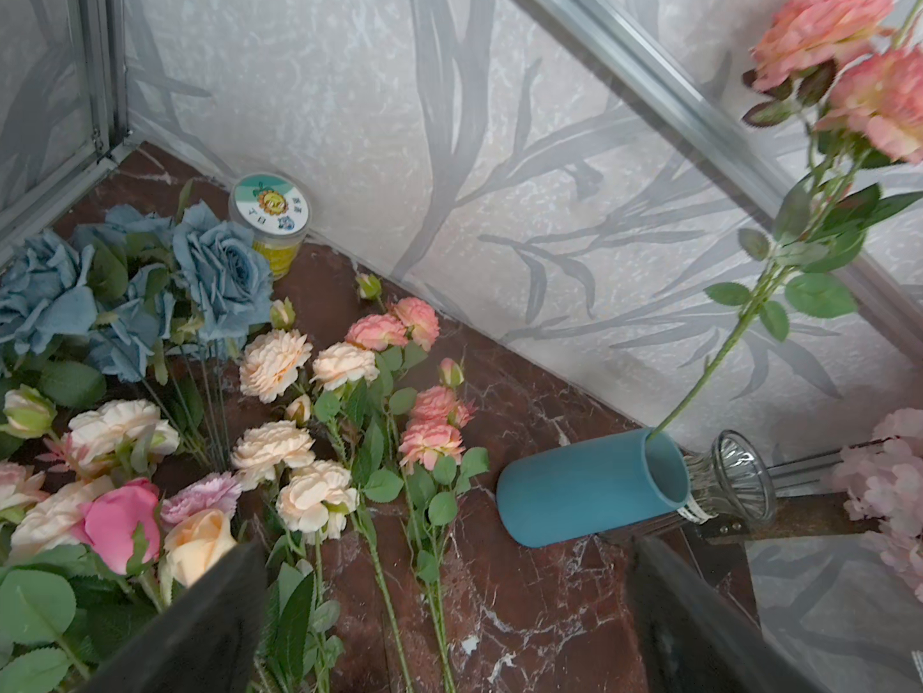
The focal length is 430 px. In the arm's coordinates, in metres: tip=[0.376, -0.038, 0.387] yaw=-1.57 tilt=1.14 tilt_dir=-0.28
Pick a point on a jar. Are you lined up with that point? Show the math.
Jar: at (271, 211)
Going straight down, the gripper lands at: (210, 612)
Gap right in the picture ≈ -0.047 m (measured parallel to the ground, though from here the point appears right of the landing spot)
Gap up in the picture ≈ 0.337 m
Picture right, in the arm's axes = (cos(yaw), sin(yaw)) = (cos(-1.57), sin(-1.57)) = (0.001, -1.000)
Picture up, in the arm's axes = (-sin(yaw), cos(yaw)) = (1.000, 0.001)
Move = gap right × picture right + gap up × picture up = -0.047 × (0.001, -1.000) + 0.337 × (1.000, 0.001) = (0.337, 0.047) m
Goal = tip + move = (0.376, -0.038) + (0.337, 0.047) = (0.713, 0.009) m
Length of the move = √(0.337² + 0.047²) = 0.340 m
Lined up (within 0.02 m)? 0.340 ≥ 0.02, so no
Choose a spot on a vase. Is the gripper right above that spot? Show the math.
Vase: at (585, 497)
Going straight down, the gripper lands at: (210, 612)
Gap right in the picture ≈ 0.307 m
Gap up in the picture ≈ 0.094 m
Picture right, in the arm's axes = (cos(yaw), sin(yaw)) = (cos(-1.57), sin(-1.57)) = (0.001, -1.000)
Picture up, in the arm's axes = (-sin(yaw), cos(yaw)) = (1.000, 0.001)
Move = gap right × picture right + gap up × picture up = 0.307 × (0.001, -1.000) + 0.094 × (1.000, 0.001) = (0.094, -0.307) m
Goal = tip + move = (0.376, -0.038) + (0.094, -0.307) = (0.470, -0.345) m
Length of the move = √(0.094² + (-0.307)²) = 0.321 m
Lined up (within 0.02 m)? 0.321 ≥ 0.02, so no
